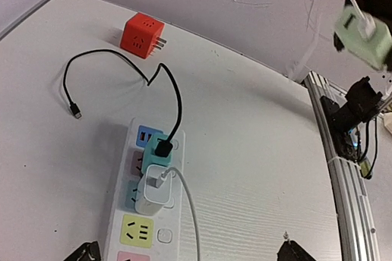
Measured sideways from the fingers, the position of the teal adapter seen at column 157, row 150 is 3.3 centimetres left.
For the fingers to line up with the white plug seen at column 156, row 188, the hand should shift 3.2 centimetres left.
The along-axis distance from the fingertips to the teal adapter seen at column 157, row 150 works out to 16.7 centimetres.
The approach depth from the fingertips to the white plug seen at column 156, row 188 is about 13.8 centimetres.
